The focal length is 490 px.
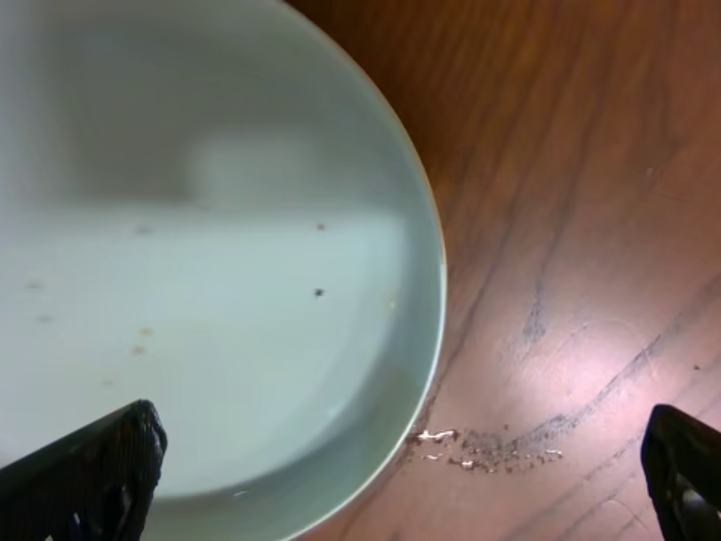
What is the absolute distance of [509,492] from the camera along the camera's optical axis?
0.185 metres

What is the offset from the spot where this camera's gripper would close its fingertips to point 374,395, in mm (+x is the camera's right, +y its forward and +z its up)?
(-2, 76, -9)

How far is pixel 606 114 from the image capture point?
14.7cm

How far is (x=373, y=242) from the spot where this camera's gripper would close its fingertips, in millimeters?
77

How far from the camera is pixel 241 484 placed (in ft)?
0.596

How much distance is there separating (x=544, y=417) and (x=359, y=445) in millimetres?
69

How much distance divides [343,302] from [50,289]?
0.302ft

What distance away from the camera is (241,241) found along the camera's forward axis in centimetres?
15.9

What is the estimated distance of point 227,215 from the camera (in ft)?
0.514

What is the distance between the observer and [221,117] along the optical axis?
0.150 m

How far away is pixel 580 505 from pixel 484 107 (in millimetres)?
156

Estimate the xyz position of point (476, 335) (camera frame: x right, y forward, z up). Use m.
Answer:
(0.041, 0.168, -0.023)

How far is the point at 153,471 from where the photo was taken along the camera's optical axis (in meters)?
0.096

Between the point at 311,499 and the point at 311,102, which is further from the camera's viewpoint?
the point at 311,499

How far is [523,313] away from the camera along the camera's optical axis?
16.5 centimetres

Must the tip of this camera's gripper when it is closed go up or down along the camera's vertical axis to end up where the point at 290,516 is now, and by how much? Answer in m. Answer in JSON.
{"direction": "down", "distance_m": 0.054}

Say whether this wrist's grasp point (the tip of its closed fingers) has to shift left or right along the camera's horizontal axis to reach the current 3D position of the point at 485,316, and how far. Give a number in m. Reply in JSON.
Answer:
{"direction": "right", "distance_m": 0.037}

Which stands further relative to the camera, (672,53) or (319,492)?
(319,492)

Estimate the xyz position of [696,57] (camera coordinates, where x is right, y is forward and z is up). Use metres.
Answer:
(0.103, 0.141, 0.065)

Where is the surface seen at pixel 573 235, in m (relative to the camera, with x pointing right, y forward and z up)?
(0.071, 0.157, 0.012)

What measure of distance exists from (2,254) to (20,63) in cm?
5.7

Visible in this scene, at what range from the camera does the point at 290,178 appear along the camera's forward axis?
154 millimetres

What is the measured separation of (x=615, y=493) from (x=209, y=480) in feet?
0.508

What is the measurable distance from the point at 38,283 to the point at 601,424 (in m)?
0.199
